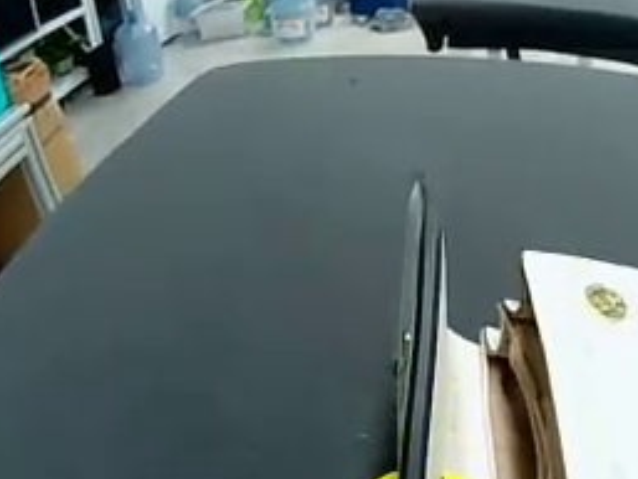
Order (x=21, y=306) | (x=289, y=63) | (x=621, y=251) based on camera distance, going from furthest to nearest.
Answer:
1. (x=289, y=63)
2. (x=21, y=306)
3. (x=621, y=251)

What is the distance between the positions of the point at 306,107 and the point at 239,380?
341mm

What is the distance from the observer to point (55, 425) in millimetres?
252

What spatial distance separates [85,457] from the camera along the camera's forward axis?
0.23m

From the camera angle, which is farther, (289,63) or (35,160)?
(35,160)

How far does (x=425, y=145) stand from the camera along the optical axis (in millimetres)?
437

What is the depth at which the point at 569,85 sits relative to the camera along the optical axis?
0.53m

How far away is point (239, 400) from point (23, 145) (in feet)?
2.60

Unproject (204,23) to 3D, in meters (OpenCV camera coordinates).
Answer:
(-0.967, -1.723, 3.914)

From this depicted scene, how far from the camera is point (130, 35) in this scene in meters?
3.22

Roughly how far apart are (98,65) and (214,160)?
3413mm

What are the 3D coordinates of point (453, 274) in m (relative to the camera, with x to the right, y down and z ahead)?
(0.079, 0.020, 0.302)

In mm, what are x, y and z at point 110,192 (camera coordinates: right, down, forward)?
(-190, -45, 449)

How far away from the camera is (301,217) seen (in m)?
0.37

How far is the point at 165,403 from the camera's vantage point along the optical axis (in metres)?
0.26

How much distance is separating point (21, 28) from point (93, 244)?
10.672 ft

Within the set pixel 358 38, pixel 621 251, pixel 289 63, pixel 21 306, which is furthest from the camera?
pixel 358 38

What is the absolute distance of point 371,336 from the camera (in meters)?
0.27

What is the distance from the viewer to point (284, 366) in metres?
0.27

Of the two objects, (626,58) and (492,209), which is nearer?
(492,209)

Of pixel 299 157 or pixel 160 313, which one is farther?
pixel 299 157

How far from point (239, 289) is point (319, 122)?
0.760 ft

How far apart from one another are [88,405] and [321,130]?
31.8 centimetres
